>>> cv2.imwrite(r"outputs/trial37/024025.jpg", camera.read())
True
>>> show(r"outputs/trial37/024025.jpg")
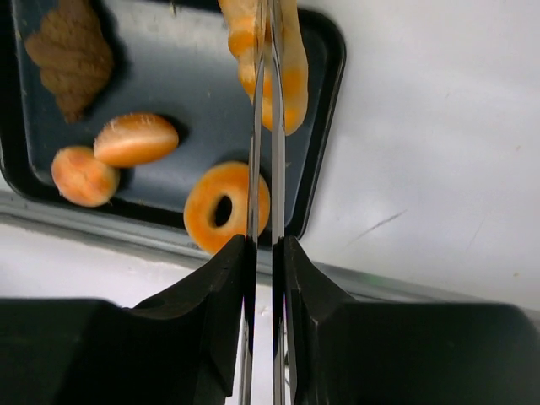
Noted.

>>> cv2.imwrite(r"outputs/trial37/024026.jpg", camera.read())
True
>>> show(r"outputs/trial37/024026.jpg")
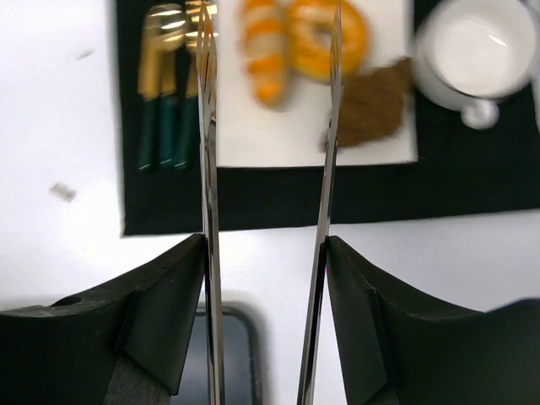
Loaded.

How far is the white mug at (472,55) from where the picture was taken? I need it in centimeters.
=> about 33.1 centimeters
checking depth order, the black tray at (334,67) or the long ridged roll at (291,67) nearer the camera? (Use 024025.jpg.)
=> the long ridged roll
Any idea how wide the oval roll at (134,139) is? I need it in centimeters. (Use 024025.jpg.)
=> about 4.9 centimeters
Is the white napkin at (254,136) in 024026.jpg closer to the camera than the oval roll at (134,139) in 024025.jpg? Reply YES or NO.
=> NO
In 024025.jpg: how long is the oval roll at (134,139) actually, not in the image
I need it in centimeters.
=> about 7.9 centimeters
